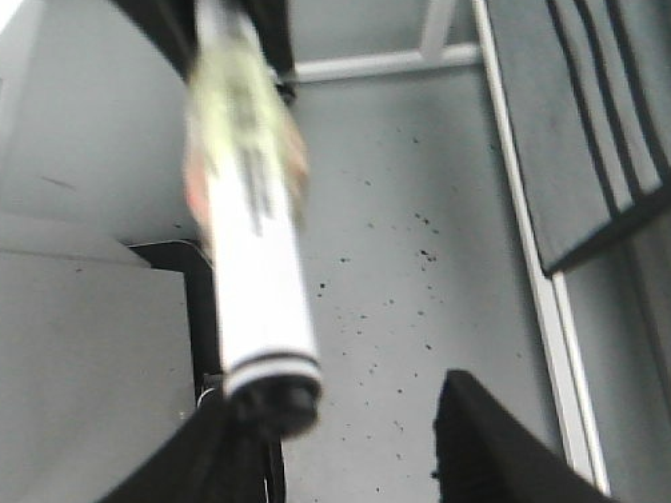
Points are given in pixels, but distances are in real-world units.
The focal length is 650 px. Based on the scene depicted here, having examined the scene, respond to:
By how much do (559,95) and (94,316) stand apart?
0.49 meters

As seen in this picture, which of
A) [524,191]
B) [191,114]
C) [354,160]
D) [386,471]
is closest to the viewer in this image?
[191,114]

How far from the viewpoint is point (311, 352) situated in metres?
0.10

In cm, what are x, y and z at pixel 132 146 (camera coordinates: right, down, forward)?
(-34.8, -18.1, 113.1)

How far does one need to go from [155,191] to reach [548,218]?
28.32 inches

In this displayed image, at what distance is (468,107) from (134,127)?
1.909 ft

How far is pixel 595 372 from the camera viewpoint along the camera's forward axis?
102.4 centimetres

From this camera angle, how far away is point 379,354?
41.04 inches

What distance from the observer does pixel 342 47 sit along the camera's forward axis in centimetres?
116.3

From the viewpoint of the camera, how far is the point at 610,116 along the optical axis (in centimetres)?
45.4

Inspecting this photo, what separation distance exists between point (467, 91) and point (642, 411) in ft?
1.95

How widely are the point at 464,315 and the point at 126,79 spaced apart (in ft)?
2.34

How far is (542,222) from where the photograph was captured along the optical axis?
24.58 inches

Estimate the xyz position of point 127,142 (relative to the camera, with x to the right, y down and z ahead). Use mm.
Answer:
(-357, -188, 1132)

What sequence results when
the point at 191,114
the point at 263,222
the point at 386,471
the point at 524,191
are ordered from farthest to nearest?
the point at 386,471 > the point at 524,191 > the point at 191,114 > the point at 263,222

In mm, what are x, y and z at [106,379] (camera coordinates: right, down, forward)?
(-233, 130, 672)

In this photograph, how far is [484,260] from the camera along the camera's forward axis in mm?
1073

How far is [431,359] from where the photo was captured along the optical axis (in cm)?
103.9

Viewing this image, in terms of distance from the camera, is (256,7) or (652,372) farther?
(652,372)

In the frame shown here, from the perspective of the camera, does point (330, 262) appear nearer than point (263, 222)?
No

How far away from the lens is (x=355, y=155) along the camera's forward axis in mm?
1122

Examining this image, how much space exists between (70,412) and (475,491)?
588 mm

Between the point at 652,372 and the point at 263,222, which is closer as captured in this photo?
the point at 263,222
